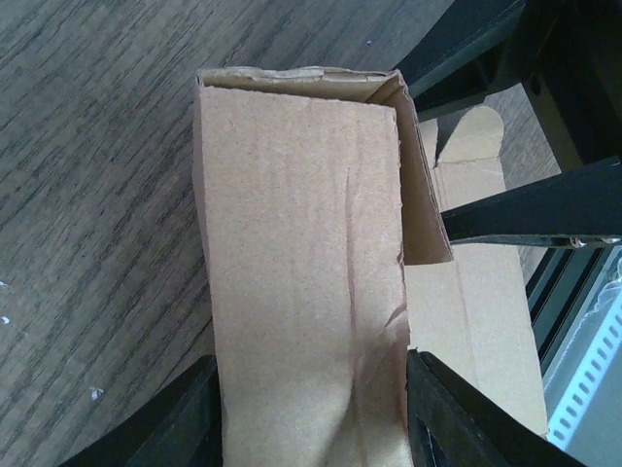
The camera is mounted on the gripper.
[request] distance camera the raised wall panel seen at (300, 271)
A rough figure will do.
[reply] 8 cm
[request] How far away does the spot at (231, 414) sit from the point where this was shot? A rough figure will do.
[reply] 8 cm
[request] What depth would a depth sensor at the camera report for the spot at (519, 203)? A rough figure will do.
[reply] 10 cm
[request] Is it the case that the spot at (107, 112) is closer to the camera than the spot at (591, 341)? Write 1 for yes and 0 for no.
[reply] 1
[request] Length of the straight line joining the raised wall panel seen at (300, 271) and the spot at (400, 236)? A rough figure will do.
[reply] 3 cm
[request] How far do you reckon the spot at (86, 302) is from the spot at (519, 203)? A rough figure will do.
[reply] 17 cm
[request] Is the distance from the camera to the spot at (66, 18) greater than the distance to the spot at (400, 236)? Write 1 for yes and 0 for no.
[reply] 1
